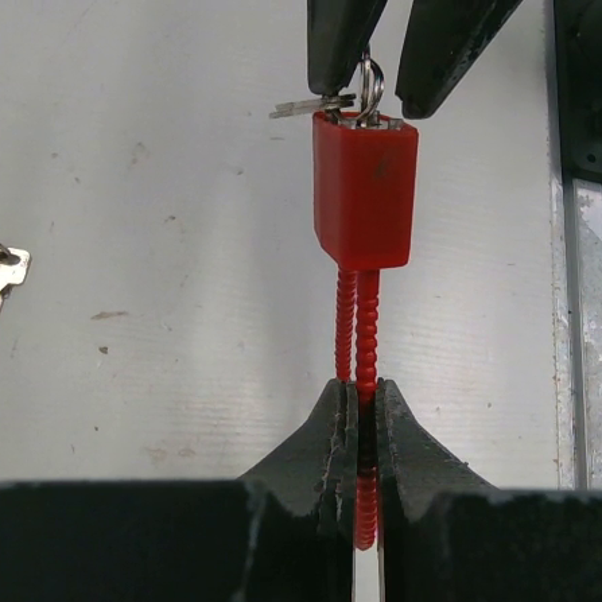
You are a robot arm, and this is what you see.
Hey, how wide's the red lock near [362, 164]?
2.3 centimeters
